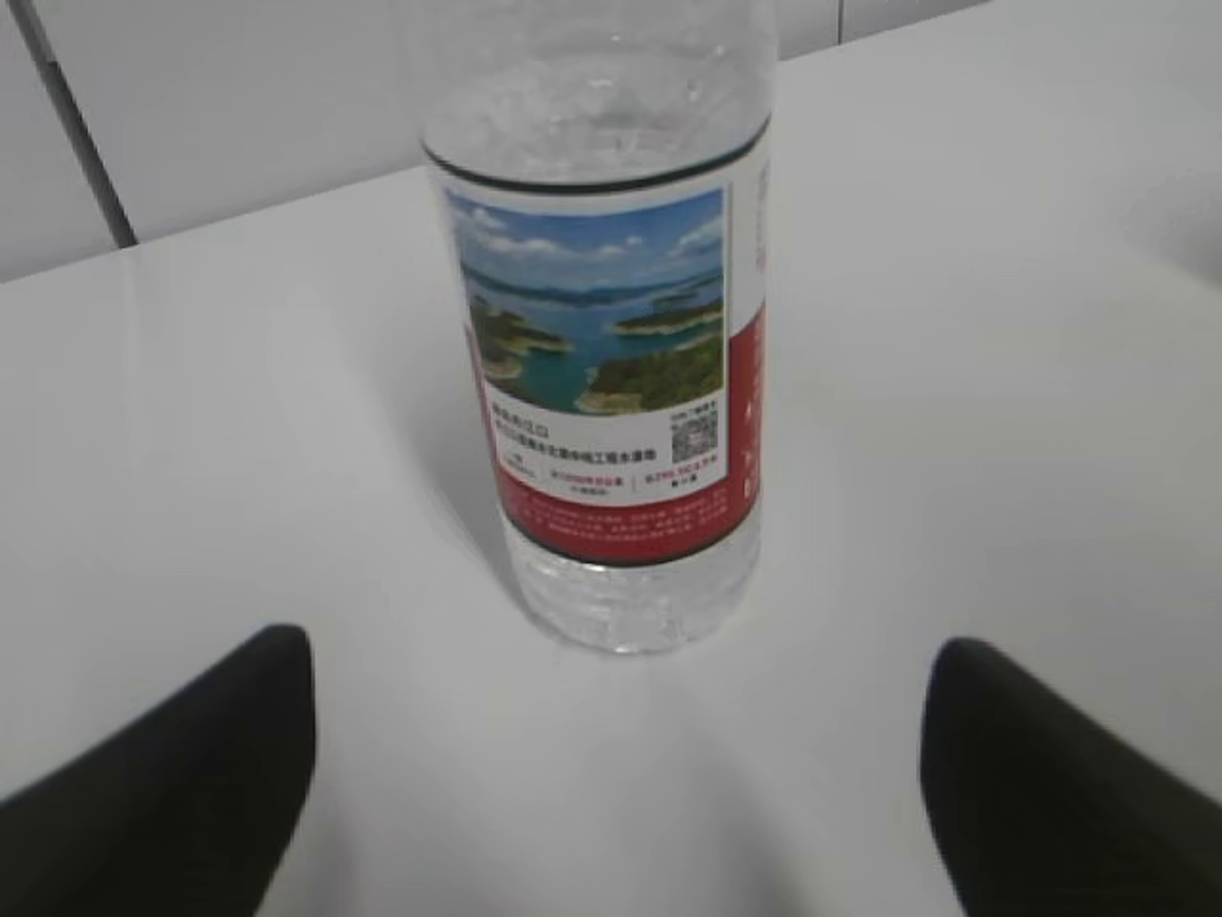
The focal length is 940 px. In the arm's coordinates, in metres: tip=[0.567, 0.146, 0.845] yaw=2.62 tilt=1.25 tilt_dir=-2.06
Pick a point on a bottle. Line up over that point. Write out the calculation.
Bottle: pixel (611, 402)
Where the gripper would land: below the picture
Error right in the picture: about -0.003 m
Error up in the picture: about 0.062 m
Picture right, in the arm's axes = (cos(yaw), sin(yaw)) = (cos(2.62), sin(2.62)) = (-0.867, 0.498)
Picture up, in the arm's axes = (-sin(yaw), cos(yaw)) = (-0.498, -0.867)
Move = error right * picture right + error up * picture up = -0.003 * (-0.867, 0.498) + 0.062 * (-0.498, -0.867) = (-0.028, -0.055) m
Goal = tip + move = (0.567, 0.146) + (-0.028, -0.055) = (0.539, 0.091) m
Distance to move = sqrt((-0.028)^2 + (-0.055)^2) = 0.062 m
Lined up before the move (within 0.02 m)? 0.062 >= 0.02, so no
